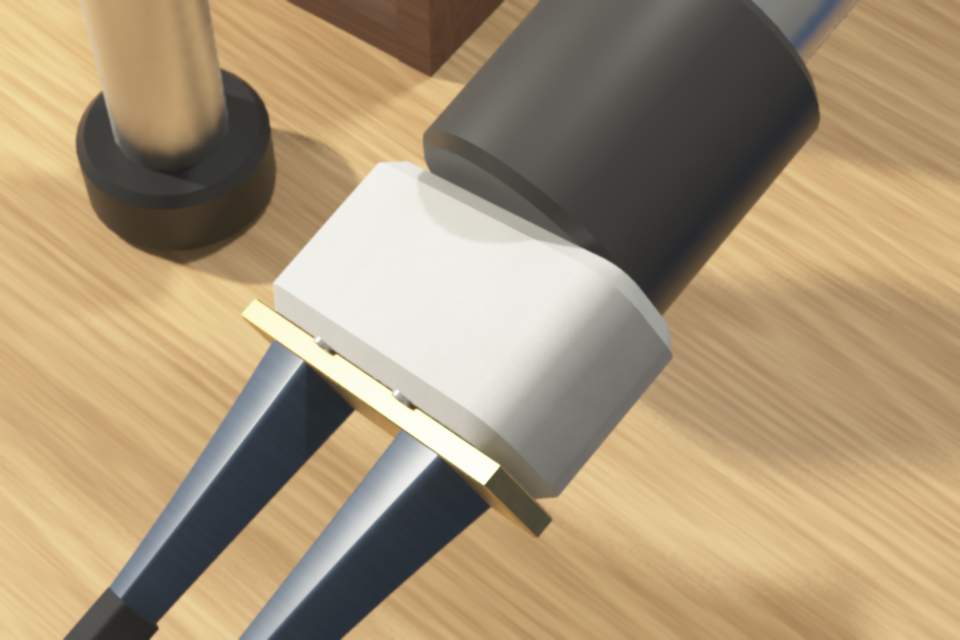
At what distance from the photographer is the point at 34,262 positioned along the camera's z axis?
0.74m

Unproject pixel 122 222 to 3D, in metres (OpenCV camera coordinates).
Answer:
(-0.145, -0.039, 0.731)

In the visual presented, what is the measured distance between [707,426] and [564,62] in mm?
317

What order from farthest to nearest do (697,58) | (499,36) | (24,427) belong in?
(499,36)
(24,427)
(697,58)

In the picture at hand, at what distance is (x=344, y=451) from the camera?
2.258 ft

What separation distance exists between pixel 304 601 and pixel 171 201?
1.175ft

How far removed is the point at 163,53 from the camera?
0.67 m

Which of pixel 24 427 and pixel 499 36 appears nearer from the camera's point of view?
pixel 24 427

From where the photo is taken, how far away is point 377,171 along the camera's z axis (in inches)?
17.49

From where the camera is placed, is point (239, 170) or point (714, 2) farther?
point (239, 170)

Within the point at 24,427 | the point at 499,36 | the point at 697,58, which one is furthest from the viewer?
the point at 499,36

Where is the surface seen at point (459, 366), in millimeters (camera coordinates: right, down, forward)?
(-4, 10, 387)

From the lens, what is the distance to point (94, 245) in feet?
2.44

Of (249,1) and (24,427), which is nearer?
(24,427)

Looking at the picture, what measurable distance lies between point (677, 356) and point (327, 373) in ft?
1.04

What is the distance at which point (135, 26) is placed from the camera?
65.5 centimetres

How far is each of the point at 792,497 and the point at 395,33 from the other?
0.27m

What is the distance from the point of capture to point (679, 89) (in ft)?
1.30

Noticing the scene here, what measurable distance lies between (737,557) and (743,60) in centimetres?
30.1

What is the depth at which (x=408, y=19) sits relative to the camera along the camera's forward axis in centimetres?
77.7

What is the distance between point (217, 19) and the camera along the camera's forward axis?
0.82 metres

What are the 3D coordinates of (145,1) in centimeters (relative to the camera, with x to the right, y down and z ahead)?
(-12.0, -11.4, 64.5)

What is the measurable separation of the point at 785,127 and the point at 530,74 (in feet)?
0.20
